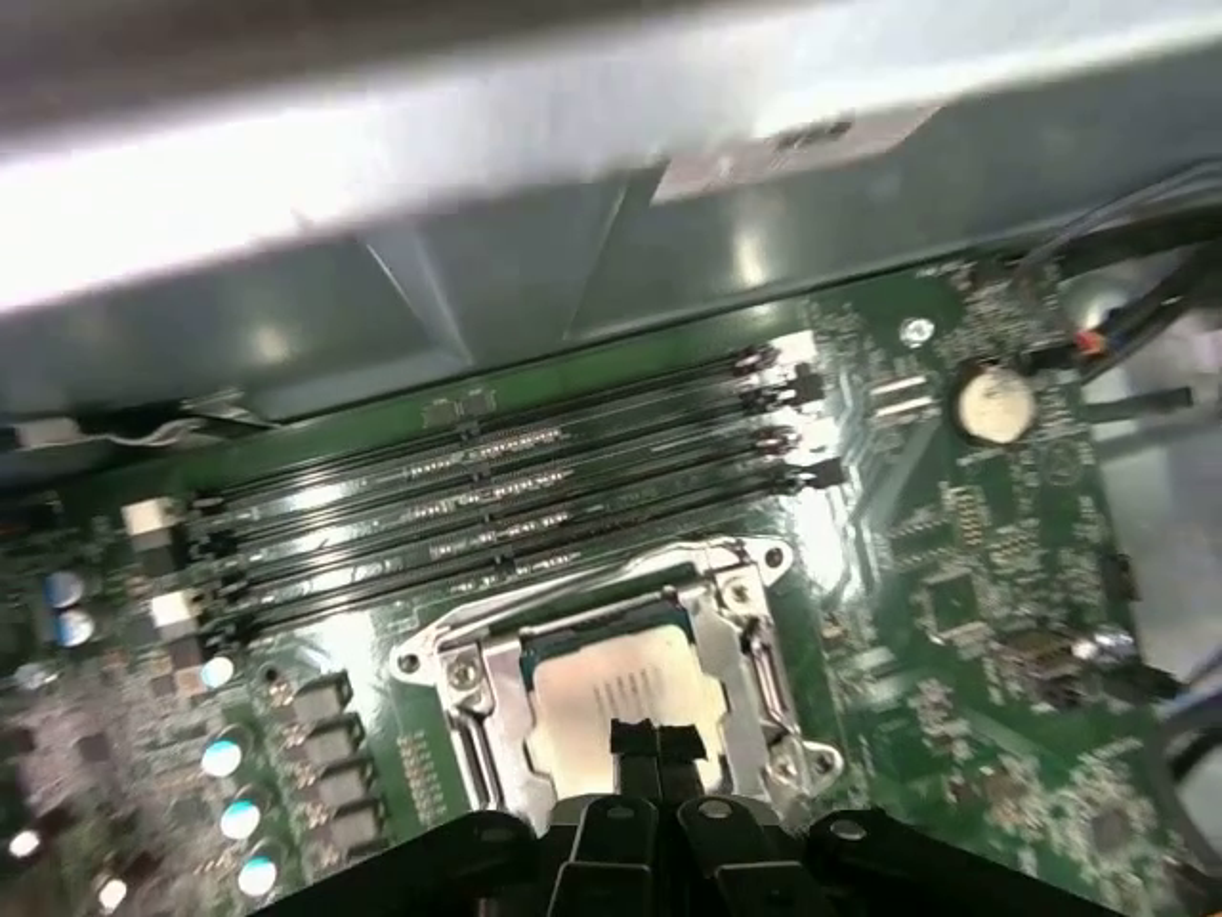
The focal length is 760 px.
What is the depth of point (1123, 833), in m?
0.209
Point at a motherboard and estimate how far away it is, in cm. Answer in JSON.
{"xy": [804, 526], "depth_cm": 19.6}
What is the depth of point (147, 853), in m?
0.178
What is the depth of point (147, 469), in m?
0.177
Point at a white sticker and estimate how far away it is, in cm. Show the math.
Location: (837, 142)
Endpoints: (658, 186), (926, 119)
Apparent span = √((926 − 658)² + (186 − 119)²) = 276 px
Actual span ≈ 3.0 cm
Depth = focal length × actual span / apparent span = 760 × 3.0 / 276 = 8.3 cm
